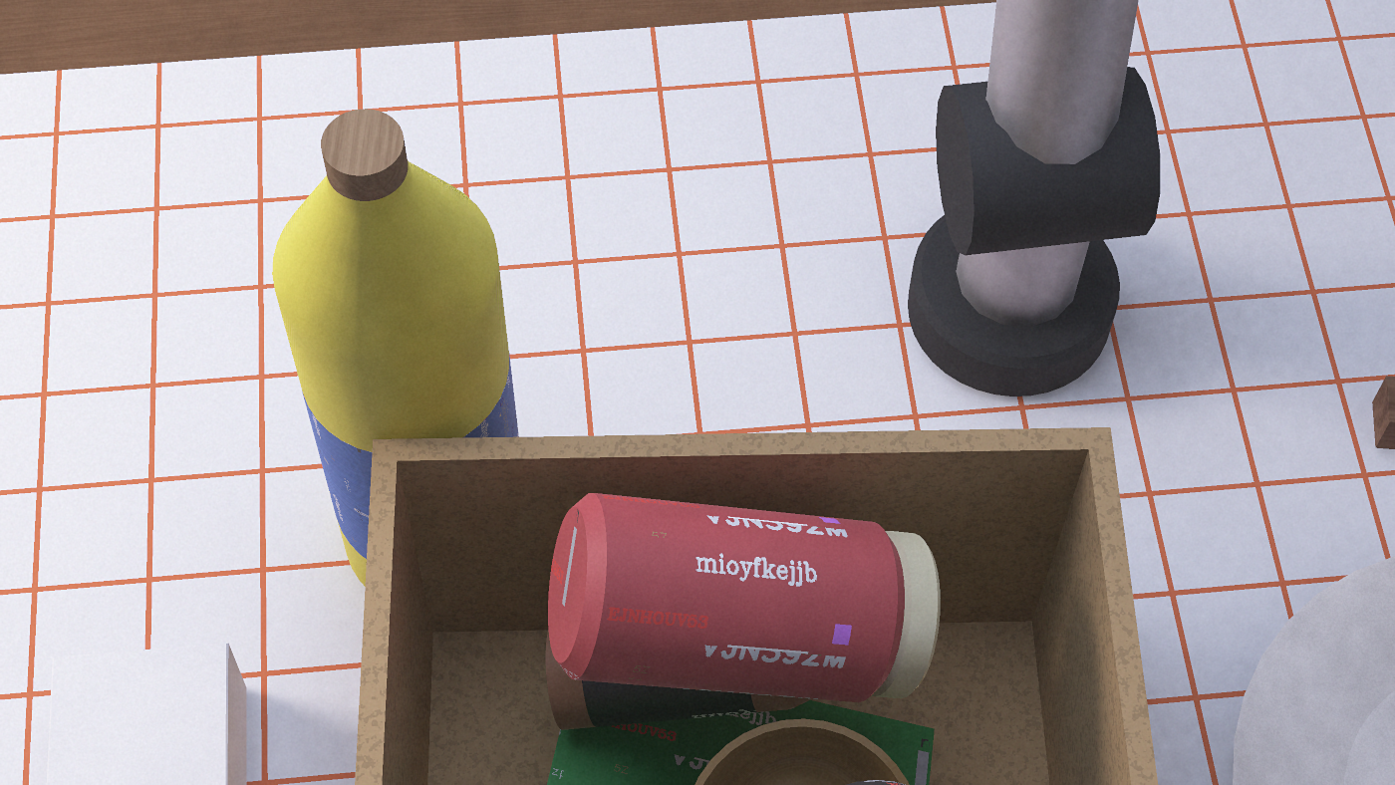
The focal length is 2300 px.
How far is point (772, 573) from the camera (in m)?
0.878
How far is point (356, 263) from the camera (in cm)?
85.5
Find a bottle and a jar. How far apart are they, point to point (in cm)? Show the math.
Bottle: at (390, 312), depth: about 86.6 cm
Jar: at (740, 601), depth: about 87.2 cm
Difference across the image: about 17.2 cm
Depth difference = 87.2 - 86.6 = 0.6 cm
Total distance = sqrt(difference across the image^2 + depth difference^2) = sqrt(17.2^2 + 0.6^2) = 17.2 cm
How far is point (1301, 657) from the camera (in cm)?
105.3
